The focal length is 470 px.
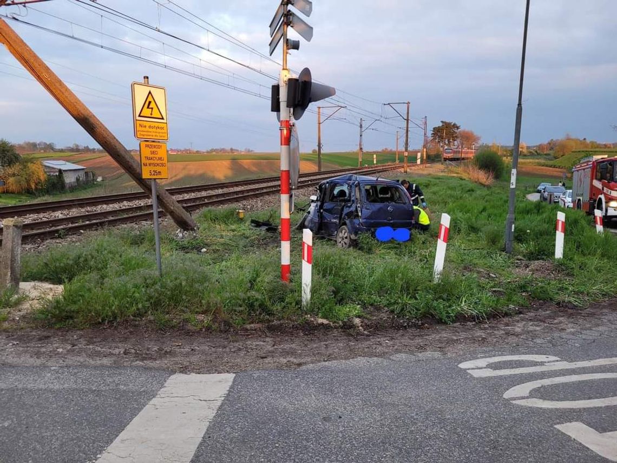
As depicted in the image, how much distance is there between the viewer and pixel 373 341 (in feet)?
17.1

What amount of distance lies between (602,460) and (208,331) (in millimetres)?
3820

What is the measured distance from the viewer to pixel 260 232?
1258 cm

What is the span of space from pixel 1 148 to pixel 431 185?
36.2 metres

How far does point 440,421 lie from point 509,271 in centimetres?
582

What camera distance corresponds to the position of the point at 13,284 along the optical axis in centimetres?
637

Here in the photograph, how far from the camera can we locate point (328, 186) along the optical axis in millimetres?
11141

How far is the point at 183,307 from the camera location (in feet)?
18.9

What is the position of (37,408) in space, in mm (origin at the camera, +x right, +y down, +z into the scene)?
(-1979, 1293, 3471)

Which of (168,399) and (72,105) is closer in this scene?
(168,399)

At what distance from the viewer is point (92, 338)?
16.7 feet

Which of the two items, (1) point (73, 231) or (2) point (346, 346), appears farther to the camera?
(1) point (73, 231)

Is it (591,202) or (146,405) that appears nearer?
(146,405)

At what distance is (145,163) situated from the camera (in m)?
6.35

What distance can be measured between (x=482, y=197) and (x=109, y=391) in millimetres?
22815

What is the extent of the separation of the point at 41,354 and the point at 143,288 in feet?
4.71

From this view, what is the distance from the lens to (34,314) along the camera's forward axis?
5617mm

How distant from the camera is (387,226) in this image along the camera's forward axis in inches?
392

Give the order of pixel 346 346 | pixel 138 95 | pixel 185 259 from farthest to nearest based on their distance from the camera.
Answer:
1. pixel 185 259
2. pixel 138 95
3. pixel 346 346

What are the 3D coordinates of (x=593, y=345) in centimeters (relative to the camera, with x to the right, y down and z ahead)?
(306, 122, 509)

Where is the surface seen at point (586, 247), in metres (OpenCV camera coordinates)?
(5.65, 0.32, 9.66)

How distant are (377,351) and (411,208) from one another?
5.82 m

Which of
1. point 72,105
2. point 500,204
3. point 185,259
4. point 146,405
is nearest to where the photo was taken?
point 146,405
